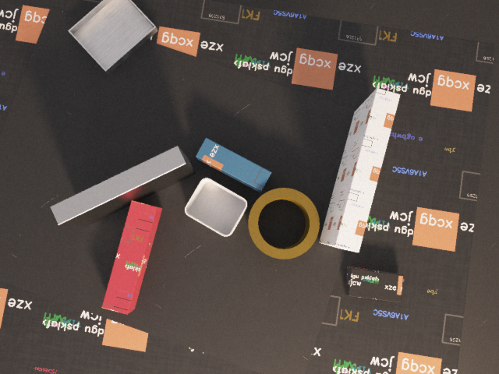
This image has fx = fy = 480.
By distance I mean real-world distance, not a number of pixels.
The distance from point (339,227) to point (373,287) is 159 millimeters.
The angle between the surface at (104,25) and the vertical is 90 degrees.
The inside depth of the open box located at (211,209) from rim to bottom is 41 millimeters.
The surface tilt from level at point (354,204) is 0 degrees.
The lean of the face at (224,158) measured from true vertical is 90 degrees.
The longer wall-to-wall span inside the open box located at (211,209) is 76 millimeters.
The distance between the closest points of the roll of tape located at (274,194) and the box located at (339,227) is 12 millimeters.
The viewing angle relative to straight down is 5 degrees.
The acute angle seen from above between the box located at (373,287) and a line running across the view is 7 degrees.
